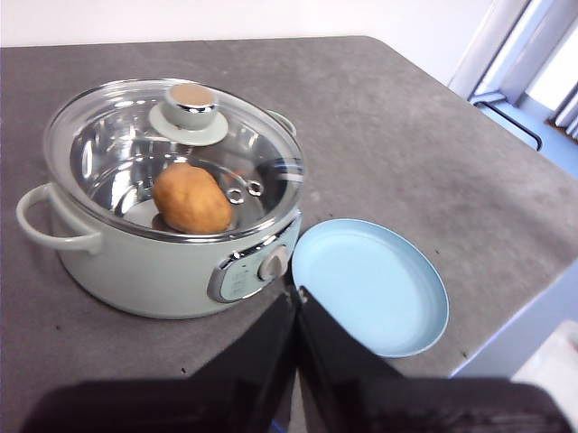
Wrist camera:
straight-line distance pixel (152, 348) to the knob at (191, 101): 23.4 centimeters
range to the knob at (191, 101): 35.4 centimeters
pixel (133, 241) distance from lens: 31.7 centimeters
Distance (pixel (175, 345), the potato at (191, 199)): 14.3 centimeters
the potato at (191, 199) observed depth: 39.6 centimeters
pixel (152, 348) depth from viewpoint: 39.3 centimeters
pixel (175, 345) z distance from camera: 40.0 centimeters
